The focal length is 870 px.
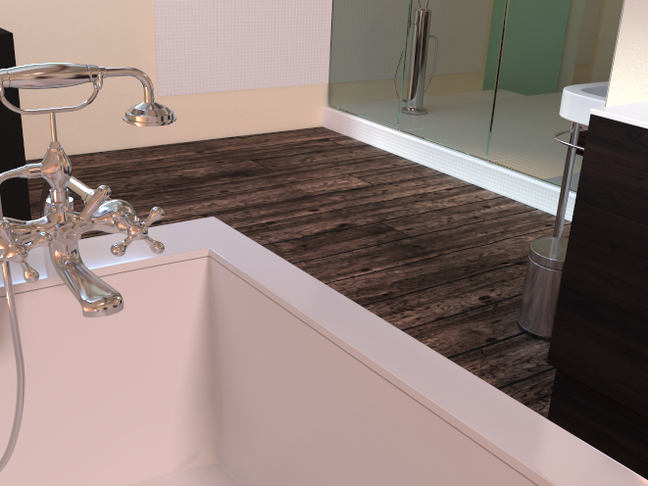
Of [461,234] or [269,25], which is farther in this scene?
[269,25]

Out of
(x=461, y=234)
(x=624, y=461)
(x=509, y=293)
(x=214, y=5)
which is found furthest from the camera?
(x=214, y=5)

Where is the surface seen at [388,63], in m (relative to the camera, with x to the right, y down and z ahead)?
(0.35, -0.96, 4.63)

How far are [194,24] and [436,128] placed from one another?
1.36 meters

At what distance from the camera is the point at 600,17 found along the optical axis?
3453mm

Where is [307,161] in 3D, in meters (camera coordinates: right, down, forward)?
(-0.08, -0.42, 4.49)

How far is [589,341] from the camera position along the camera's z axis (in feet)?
6.55

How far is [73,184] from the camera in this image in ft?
4.44

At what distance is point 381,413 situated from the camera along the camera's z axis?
1.18 m

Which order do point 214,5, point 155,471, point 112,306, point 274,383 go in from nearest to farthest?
point 112,306 → point 274,383 → point 155,471 → point 214,5

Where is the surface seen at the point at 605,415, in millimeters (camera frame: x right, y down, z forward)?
(673, 415, 2043)

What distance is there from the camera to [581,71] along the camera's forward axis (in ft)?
11.7

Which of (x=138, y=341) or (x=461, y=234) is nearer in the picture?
(x=138, y=341)

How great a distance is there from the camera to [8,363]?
4.54ft

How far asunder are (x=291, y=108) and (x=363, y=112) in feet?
1.43

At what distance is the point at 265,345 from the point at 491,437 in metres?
0.51

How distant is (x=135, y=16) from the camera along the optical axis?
171 inches

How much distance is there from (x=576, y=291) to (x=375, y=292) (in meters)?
1.07

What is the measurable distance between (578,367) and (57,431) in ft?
3.93

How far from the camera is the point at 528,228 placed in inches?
144

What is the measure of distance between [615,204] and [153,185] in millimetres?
2575

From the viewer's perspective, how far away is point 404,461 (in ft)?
3.81

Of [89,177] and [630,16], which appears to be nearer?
[630,16]
